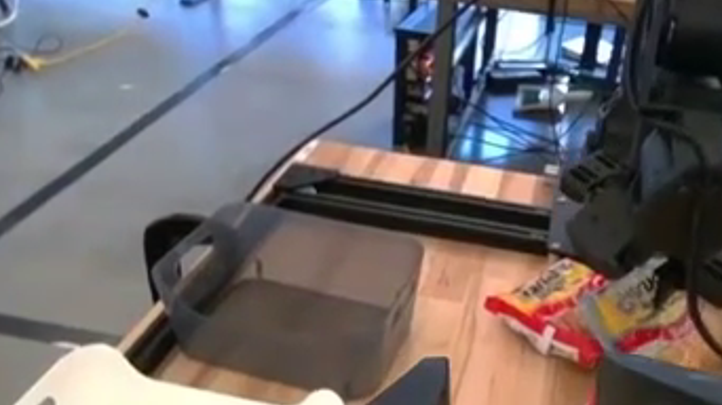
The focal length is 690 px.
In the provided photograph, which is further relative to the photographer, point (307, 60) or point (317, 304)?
point (307, 60)

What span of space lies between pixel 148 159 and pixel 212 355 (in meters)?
2.294

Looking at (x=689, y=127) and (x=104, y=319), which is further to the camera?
(x=104, y=319)

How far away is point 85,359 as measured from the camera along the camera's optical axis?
479 millimetres

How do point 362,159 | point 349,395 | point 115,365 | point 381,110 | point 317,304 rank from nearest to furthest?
point 115,365, point 349,395, point 317,304, point 362,159, point 381,110

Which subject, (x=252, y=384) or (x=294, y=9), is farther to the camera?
(x=294, y=9)

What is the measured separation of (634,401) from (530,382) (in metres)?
0.514

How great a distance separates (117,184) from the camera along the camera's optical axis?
2579 mm

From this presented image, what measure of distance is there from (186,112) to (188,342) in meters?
2.701

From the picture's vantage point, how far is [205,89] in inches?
134.15

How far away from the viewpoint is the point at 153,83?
346.5 cm

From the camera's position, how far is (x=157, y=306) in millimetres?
640

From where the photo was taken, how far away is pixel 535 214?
0.785m

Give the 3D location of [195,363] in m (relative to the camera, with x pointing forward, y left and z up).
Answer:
(0.591, 0.138, -0.137)

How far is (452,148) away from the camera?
2.817 metres

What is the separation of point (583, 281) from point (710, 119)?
0.255 meters

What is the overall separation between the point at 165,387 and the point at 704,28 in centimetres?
42.8

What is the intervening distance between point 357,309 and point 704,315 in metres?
0.350

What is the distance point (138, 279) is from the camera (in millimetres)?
2060

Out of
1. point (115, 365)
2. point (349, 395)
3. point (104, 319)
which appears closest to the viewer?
point (115, 365)

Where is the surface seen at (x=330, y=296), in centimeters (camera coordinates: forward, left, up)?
(67.2, 2.8, -9.2)

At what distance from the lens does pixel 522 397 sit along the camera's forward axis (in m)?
0.553

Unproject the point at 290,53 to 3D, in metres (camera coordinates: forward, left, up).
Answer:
(3.947, 0.370, 0.809)
